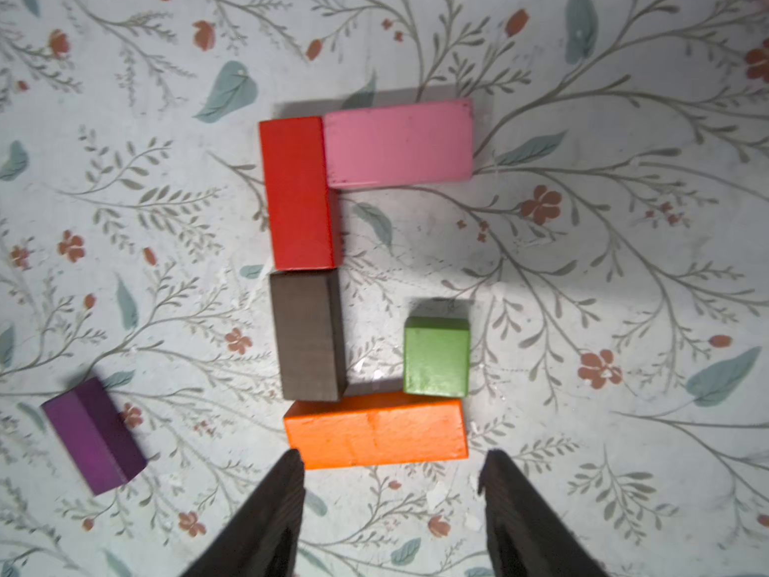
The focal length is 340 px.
How long is the purple block, as best you can tell? A rough figure will do. Don't use digits.
six centimetres
Tell me the distance between the camera and the purple block. A rough figure will do. Don't use digits.
nineteen centimetres
